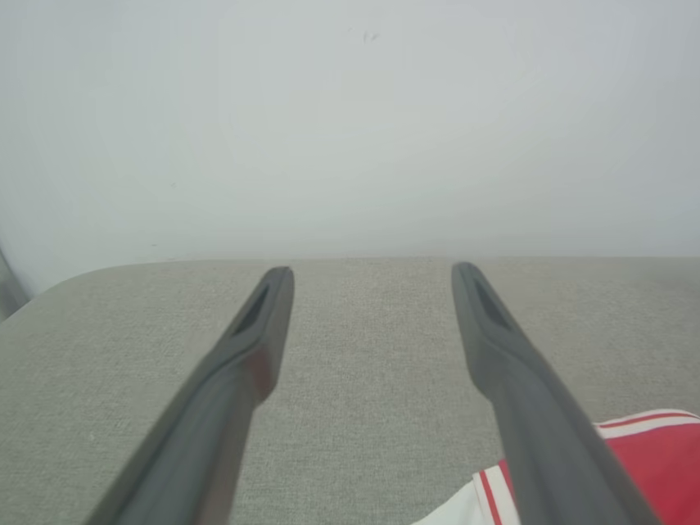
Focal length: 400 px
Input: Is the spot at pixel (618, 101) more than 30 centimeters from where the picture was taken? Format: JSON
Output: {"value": true}
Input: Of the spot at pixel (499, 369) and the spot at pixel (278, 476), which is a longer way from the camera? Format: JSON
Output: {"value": "spot at pixel (278, 476)"}
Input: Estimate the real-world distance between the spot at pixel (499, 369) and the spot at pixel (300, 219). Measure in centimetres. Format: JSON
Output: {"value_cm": 62.4}
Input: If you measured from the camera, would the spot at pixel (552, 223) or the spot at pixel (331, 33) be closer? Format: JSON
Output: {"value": "spot at pixel (331, 33)"}
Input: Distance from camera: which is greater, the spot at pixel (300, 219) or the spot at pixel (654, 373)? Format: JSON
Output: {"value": "spot at pixel (300, 219)"}
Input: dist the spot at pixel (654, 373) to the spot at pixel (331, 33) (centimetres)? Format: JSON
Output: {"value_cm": 54.5}
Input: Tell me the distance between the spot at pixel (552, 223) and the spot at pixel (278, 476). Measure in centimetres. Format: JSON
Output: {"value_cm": 59.0}
